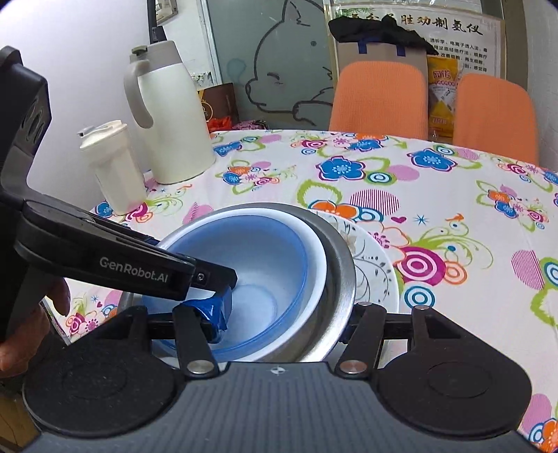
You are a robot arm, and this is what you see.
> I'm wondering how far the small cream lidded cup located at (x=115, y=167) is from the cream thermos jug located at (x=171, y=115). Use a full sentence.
The cream thermos jug located at (x=171, y=115) and the small cream lidded cup located at (x=115, y=167) sit about 12 cm from each other.
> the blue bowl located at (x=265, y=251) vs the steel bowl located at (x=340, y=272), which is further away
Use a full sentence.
Comparing the blue bowl located at (x=265, y=251) with the steel bowl located at (x=340, y=272), the object at greater depth is the blue bowl.
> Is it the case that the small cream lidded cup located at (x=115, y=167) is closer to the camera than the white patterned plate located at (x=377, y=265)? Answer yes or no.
no
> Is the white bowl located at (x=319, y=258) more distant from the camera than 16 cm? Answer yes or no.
no
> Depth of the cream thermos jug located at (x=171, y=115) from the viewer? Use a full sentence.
The photo places the cream thermos jug located at (x=171, y=115) at a depth of 37 cm.
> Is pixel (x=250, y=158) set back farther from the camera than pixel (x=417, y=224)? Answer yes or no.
yes
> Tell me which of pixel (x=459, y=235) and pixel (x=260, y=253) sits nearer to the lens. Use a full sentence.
Weighing pixel (x=459, y=235) against pixel (x=260, y=253) for camera distance, the nearer is pixel (x=260, y=253).
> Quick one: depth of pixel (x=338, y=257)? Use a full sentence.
The camera's distance to pixel (x=338, y=257) comes out to 12 cm.
